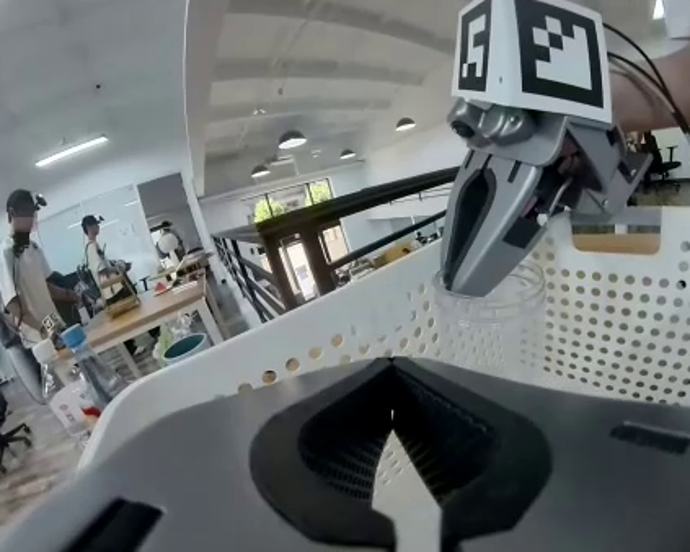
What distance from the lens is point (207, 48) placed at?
41.99 inches

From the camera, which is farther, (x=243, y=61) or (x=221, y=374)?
(x=243, y=61)

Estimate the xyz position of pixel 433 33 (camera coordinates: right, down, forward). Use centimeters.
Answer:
(151.8, -465.3, 316.9)

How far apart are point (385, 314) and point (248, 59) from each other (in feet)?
15.610

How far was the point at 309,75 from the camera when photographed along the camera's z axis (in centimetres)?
381.9

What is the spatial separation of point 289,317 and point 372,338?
0.065 m

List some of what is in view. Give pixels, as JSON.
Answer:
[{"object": "basket wall", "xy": [654, 316]}]

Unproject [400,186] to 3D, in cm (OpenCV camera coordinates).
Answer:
(24.6, -40.3, 104.4)

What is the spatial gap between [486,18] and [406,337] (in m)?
0.216

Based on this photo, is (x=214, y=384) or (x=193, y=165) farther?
(x=193, y=165)

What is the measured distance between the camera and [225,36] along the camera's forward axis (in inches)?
92.32

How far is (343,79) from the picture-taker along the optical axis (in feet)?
13.940

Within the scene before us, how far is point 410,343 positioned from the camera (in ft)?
0.643

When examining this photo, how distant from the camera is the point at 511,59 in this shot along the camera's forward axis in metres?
0.063

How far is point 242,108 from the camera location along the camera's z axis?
4.213 meters

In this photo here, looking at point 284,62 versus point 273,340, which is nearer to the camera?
point 273,340

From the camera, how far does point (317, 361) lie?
0.535 feet

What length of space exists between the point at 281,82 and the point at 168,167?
260.6 cm
